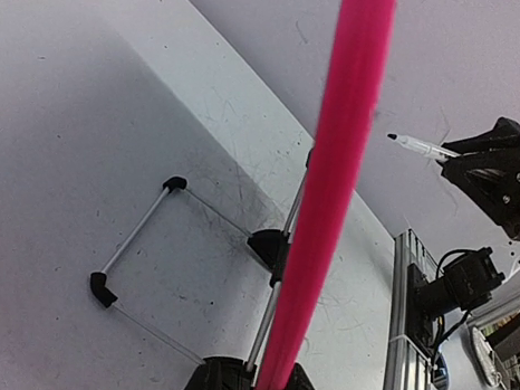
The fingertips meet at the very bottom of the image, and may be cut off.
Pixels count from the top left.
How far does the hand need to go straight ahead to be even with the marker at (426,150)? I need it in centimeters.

17.0 cm from the fingertips.

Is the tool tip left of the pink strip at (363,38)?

yes

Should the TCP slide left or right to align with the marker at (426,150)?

I'd say right.

